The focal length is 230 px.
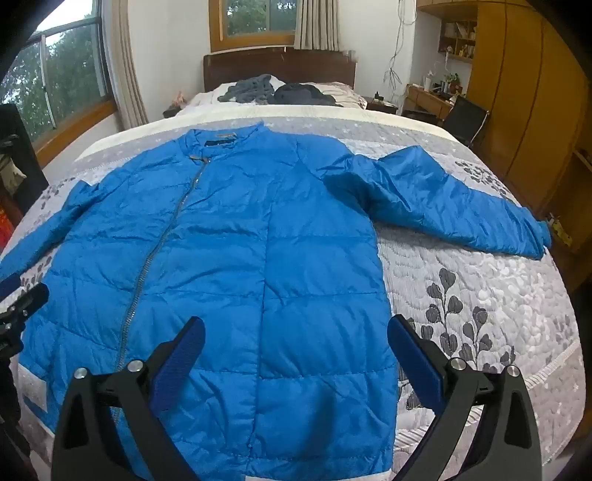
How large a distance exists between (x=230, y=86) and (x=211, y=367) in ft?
8.193

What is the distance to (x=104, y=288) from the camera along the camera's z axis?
165 millimetres

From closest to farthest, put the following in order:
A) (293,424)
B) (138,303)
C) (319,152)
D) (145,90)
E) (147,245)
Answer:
(293,424) < (138,303) < (147,245) < (319,152) < (145,90)

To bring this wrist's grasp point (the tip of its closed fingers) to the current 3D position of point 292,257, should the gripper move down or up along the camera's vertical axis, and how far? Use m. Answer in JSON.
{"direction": "up", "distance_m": 0.031}

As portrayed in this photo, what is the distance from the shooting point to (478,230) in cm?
23.4

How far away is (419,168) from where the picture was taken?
0.707 feet

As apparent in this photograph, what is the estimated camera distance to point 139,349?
0.135 meters

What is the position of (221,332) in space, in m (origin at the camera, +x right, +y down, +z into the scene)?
(-0.055, 0.060, 0.153)

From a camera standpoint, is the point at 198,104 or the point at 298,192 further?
the point at 198,104

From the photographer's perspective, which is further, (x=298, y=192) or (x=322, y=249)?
(x=298, y=192)

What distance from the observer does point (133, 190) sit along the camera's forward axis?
277 mm

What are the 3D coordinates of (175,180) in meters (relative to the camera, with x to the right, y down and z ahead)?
(-0.176, -0.103, 0.284)

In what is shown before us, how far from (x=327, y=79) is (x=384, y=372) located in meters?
2.810

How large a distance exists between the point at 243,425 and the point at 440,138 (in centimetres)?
72.9

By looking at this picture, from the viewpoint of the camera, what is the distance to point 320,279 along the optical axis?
0.181 meters

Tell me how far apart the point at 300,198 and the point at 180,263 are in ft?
0.452

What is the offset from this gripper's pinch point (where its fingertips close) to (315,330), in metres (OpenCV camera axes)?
(0.012, 0.021, 0.028)

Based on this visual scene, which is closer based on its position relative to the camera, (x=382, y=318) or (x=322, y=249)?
(x=382, y=318)

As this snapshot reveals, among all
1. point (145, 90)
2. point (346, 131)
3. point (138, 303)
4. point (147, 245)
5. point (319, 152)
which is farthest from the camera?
point (145, 90)

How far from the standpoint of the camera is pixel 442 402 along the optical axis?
0.168 ft

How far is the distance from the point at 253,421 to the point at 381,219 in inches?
8.91

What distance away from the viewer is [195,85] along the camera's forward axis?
6.981 ft

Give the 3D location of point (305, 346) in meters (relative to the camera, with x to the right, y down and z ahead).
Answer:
(0.006, 0.068, 0.151)

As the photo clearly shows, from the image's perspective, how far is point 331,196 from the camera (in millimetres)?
235

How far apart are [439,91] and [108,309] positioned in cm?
320.9

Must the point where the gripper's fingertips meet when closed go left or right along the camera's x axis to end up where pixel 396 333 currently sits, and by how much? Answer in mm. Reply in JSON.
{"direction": "right", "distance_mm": 48}

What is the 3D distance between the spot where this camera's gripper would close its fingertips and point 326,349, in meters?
0.044
